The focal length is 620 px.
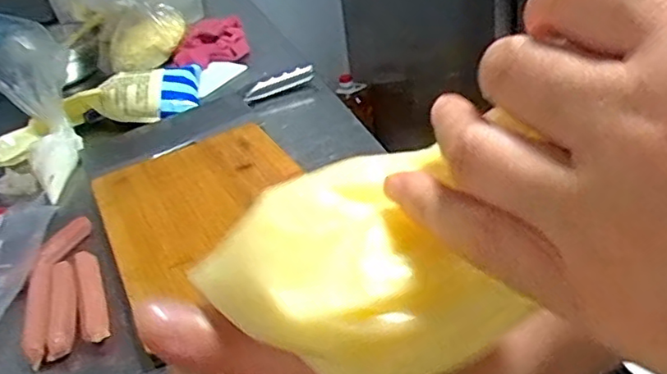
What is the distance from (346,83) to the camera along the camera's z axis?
2393 mm

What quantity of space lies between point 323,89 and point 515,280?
75.1 cm

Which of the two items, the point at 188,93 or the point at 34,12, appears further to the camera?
the point at 34,12

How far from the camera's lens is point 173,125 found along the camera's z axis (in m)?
0.818

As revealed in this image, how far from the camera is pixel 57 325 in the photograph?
47.9 cm

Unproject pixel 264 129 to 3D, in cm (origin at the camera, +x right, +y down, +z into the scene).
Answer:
(-8.3, -6.9, 75.6)

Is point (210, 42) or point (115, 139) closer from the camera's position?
point (115, 139)

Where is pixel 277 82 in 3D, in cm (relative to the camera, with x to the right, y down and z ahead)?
(-7.7, -14.4, 85.7)

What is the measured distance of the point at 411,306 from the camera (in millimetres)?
165

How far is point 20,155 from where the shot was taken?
0.773 meters

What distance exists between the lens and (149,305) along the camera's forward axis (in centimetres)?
19.2

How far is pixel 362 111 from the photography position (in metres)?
2.369

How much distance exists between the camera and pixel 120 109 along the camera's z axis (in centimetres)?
83.6

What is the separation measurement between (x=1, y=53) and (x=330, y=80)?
170.5 cm

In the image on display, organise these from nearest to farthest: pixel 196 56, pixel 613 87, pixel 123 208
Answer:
pixel 613 87, pixel 123 208, pixel 196 56

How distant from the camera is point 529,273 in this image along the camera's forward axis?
14.1 cm

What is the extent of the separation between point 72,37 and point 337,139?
65.6cm

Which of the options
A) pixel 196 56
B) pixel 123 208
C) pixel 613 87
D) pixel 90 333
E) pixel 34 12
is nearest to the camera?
pixel 613 87

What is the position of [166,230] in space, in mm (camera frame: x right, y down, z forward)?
(-157, 40, 584)

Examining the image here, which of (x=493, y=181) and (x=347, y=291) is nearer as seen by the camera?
(x=493, y=181)

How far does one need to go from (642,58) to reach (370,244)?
0.085 meters

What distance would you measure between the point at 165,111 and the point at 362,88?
1599 mm
